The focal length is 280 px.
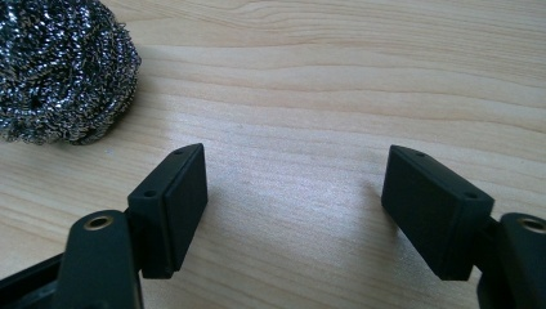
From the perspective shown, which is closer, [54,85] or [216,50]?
[54,85]

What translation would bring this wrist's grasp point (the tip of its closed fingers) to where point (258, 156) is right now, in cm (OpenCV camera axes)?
(-1.5, -0.6, 0.2)

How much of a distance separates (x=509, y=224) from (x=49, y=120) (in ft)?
0.44

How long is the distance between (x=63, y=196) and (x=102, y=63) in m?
0.05

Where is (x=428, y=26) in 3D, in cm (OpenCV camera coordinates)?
(8.8, -7.3, 15.8)

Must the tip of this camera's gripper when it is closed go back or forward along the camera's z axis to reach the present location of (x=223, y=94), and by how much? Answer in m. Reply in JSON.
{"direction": "forward", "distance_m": 0.018}

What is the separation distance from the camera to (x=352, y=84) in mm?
135

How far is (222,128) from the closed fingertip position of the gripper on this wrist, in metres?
0.04

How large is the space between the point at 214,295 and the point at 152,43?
127mm

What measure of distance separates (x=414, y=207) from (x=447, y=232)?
0.47 inches

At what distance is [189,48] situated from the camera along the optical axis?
14.5cm

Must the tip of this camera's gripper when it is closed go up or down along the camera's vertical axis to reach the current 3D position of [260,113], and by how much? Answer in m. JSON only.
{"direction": "up", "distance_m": 0.025}

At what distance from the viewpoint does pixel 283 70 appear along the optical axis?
0.14m

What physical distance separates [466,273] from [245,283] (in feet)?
0.20

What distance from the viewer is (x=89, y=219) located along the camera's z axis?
6.1 centimetres

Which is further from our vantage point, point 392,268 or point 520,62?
point 520,62

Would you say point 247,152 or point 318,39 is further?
point 318,39

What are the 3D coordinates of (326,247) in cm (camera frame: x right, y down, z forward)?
(1.9, 3.3, 9.7)

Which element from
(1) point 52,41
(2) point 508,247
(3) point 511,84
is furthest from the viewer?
(3) point 511,84

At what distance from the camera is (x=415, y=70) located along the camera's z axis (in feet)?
0.46

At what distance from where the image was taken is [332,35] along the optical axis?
0.15 metres

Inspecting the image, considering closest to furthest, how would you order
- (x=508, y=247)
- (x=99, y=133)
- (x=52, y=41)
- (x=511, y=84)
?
(x=508, y=247), (x=52, y=41), (x=99, y=133), (x=511, y=84)

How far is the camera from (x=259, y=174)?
0.364 feet

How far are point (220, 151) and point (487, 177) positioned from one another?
0.358 feet

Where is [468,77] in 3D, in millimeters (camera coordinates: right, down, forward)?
(98, -38, 140)

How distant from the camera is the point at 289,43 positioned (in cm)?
14.8

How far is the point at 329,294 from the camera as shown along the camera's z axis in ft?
0.29
